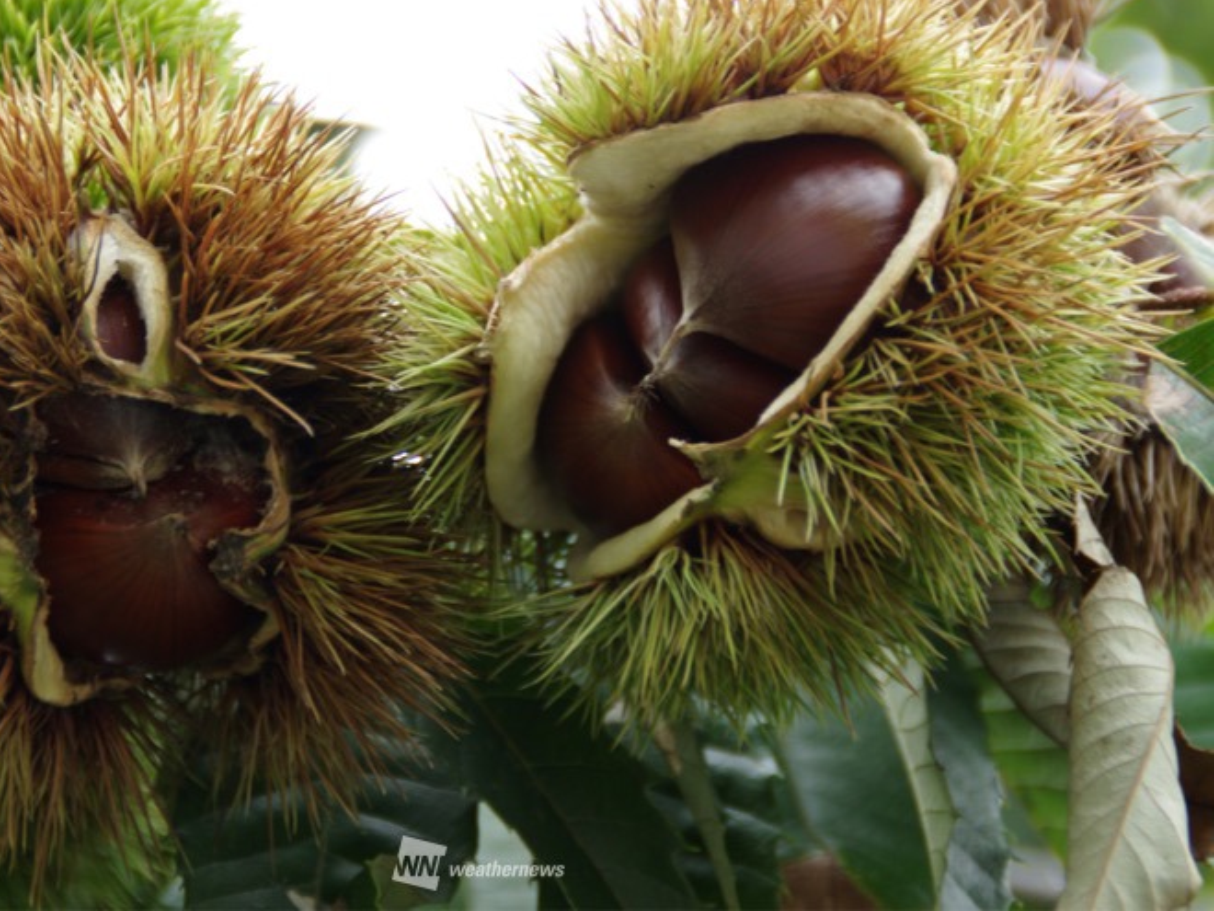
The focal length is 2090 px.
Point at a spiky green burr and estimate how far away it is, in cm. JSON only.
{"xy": [109, 455], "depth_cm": 20.8}
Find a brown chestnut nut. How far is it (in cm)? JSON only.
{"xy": [786, 240], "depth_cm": 21.0}
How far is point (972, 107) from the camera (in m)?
0.21
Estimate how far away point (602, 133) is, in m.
0.21
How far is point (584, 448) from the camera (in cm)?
21.8
